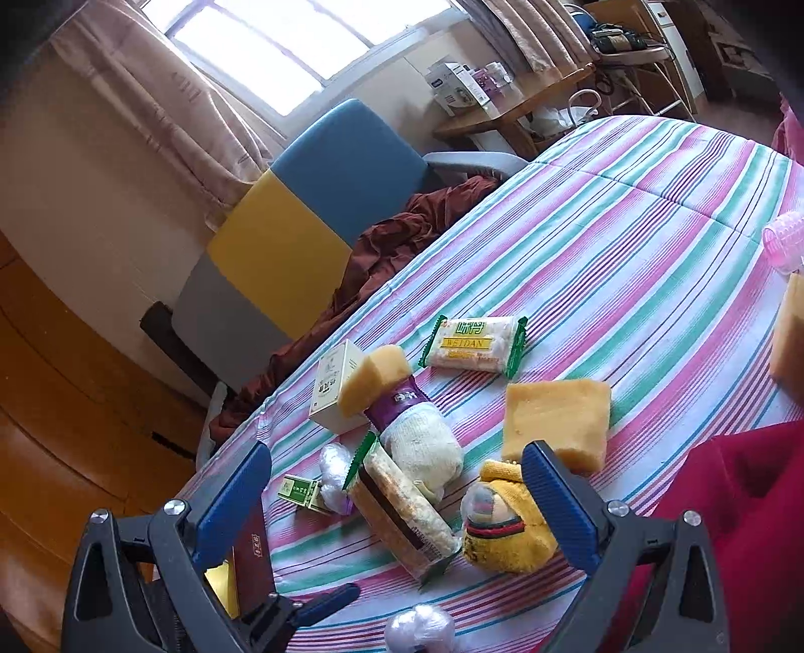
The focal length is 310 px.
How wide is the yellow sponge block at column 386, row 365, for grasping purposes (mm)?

35

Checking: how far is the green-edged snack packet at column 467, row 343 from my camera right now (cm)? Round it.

28

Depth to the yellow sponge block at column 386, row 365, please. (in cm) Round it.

29

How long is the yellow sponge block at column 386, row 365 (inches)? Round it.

3

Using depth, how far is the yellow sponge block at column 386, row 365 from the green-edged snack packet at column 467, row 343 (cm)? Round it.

8

